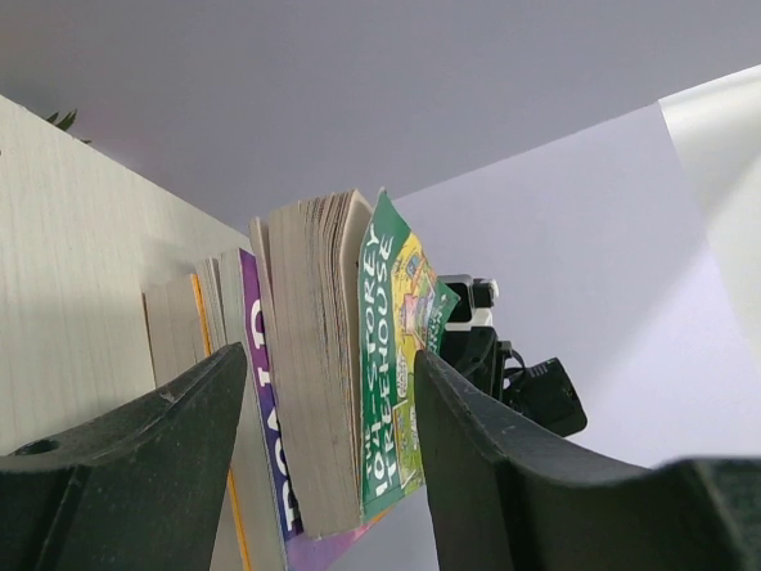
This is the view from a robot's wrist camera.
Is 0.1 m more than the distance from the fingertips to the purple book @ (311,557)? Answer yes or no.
Yes
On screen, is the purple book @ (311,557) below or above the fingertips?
Below
